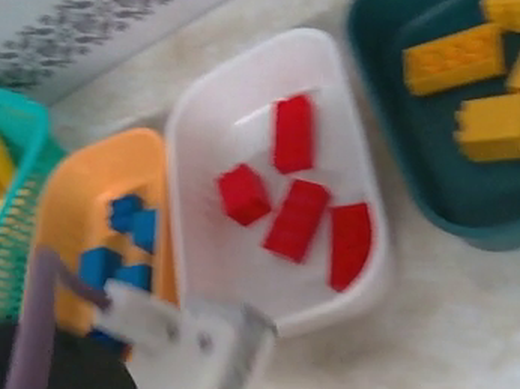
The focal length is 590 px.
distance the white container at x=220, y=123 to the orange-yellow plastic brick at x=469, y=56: 8.6 inches
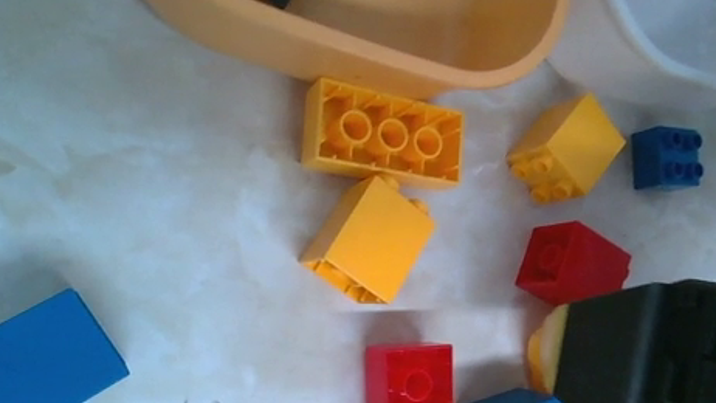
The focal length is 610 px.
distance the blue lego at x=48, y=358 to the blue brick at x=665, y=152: 11.6 inches
